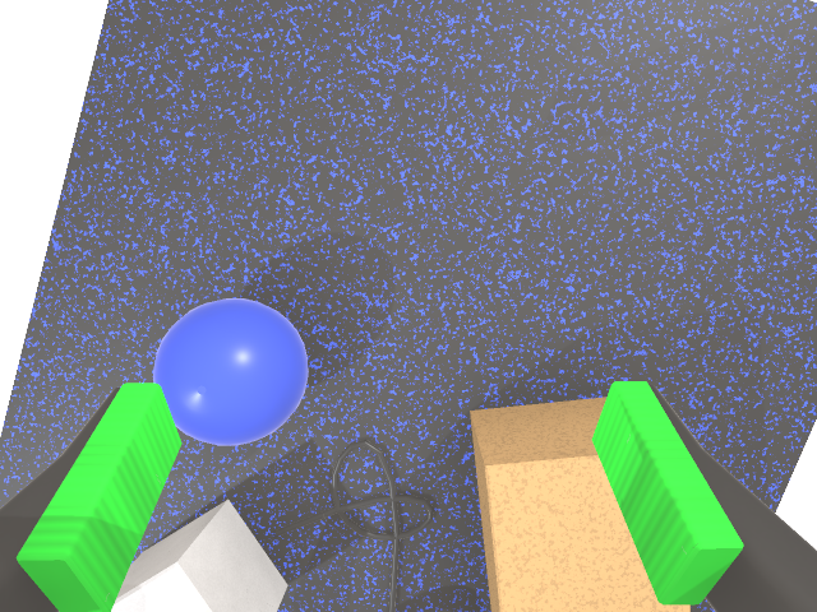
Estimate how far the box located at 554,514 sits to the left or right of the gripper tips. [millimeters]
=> 52 right
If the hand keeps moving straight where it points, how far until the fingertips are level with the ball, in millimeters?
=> 55
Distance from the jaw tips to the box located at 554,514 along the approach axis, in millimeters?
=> 21
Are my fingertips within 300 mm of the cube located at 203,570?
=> yes
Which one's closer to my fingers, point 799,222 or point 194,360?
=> point 194,360
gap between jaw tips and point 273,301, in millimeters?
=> 133
